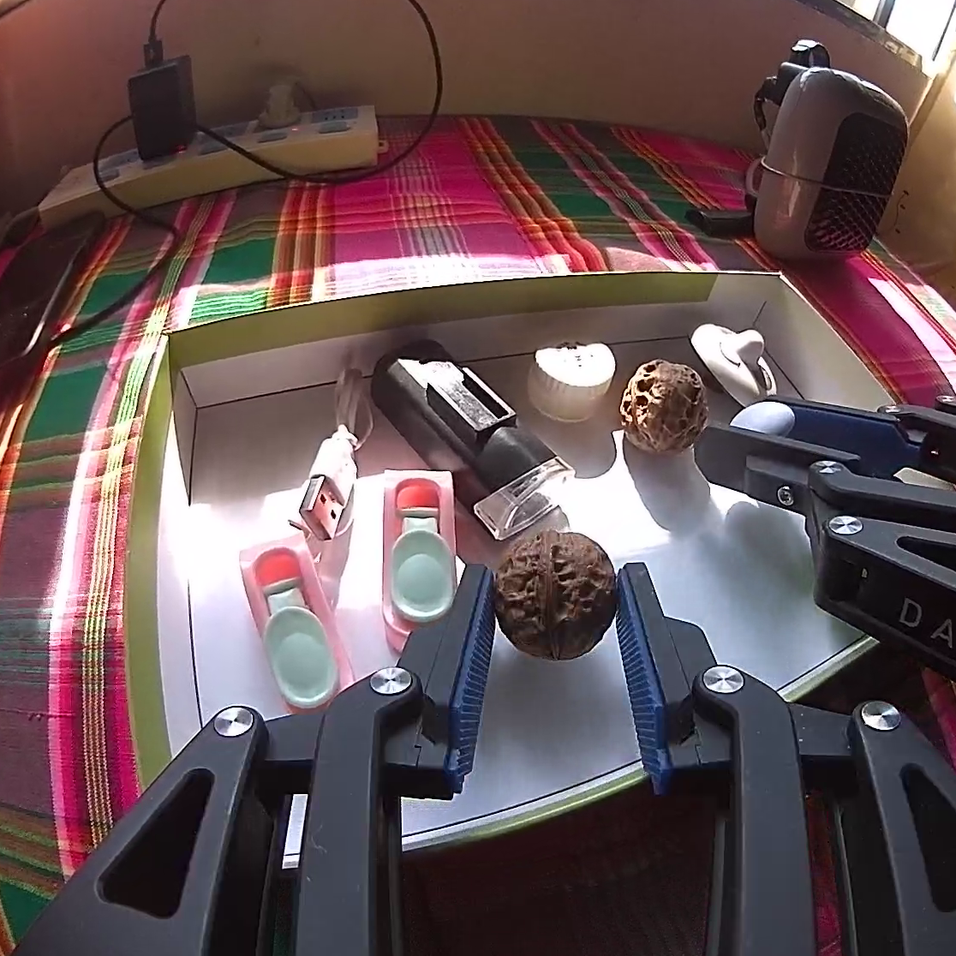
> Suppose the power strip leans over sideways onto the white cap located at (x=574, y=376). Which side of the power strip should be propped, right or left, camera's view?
right
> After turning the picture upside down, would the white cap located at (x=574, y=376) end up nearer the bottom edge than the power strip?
no
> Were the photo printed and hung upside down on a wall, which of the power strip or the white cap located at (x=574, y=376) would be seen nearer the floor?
the power strip
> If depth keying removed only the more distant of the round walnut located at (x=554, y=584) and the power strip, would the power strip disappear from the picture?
yes
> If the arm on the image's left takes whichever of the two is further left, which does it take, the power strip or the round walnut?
the power strip
